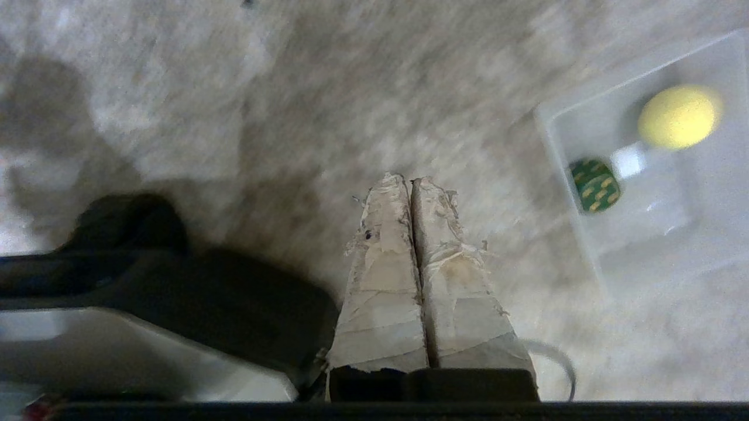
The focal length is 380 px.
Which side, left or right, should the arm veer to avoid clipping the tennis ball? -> left
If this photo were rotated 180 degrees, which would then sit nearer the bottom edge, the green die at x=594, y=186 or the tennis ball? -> the tennis ball
